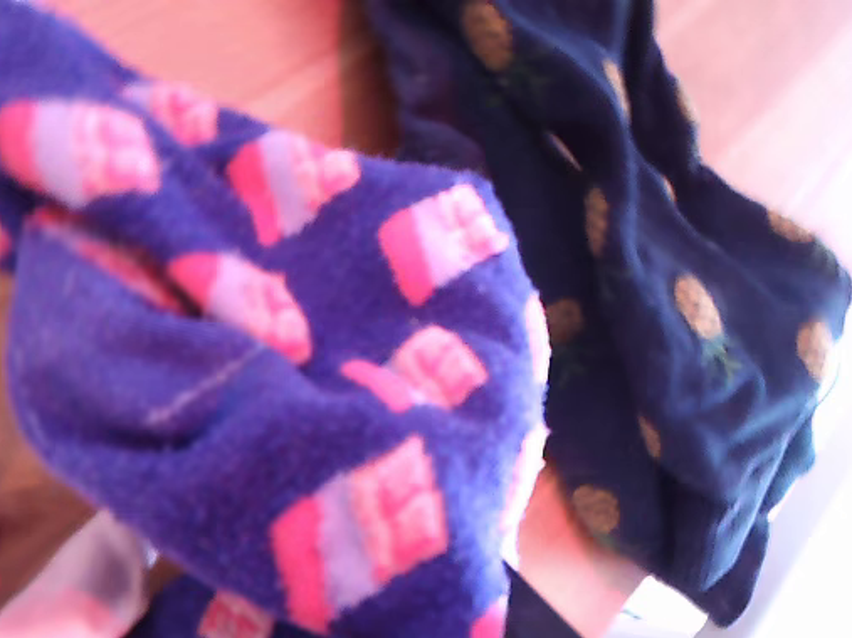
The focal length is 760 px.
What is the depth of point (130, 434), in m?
0.094
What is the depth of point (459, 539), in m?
0.088
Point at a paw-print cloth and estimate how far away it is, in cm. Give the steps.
Position in the image: (276, 356)
Opposite edges: (7, 357), (542, 383)
Apparent size = sqrt((542 - 7)^2 + (383 - 357)^2) = 536 px
True size ≈ 7.1 cm
Distance = focal length * true size / apparent size = 760 * 7.1 / 536 = 10.1 cm
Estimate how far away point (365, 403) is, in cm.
9.4
